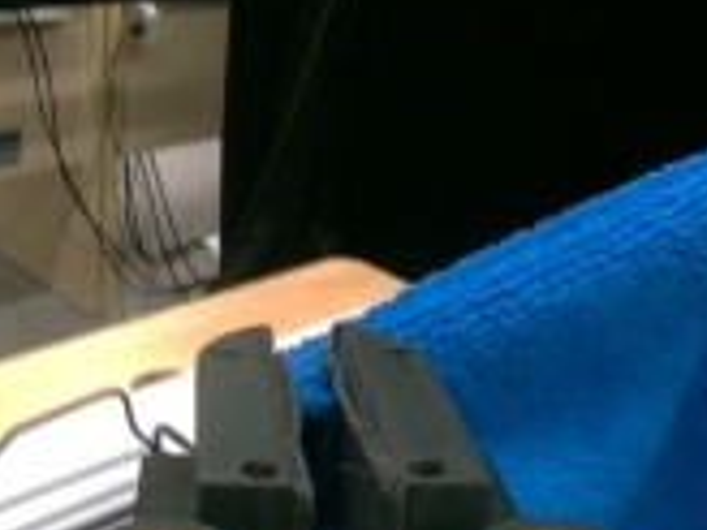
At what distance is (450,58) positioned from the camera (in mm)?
1538

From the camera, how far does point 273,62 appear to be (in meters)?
1.520

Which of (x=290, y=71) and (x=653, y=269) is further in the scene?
(x=290, y=71)

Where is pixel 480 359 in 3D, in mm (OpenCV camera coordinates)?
(17, 13, 128)

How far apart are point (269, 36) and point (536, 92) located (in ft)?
1.360

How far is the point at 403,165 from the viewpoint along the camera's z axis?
1.620 m

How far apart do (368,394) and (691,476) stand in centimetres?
10.9

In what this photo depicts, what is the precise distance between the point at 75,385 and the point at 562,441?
0.439 meters

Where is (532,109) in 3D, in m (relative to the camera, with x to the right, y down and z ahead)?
(0.256, -0.225, 1.463)

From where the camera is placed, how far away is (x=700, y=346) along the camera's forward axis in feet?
0.562

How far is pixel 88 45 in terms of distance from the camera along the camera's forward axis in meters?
1.586

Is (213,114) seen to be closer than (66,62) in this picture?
No

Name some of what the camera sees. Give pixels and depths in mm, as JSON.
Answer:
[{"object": "blue cloth", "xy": [631, 398], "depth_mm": 159}]

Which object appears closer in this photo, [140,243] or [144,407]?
[144,407]

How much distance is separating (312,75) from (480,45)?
0.256m

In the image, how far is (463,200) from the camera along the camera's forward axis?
1567 mm

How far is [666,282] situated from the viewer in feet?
0.524

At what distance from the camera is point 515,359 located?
0.134m
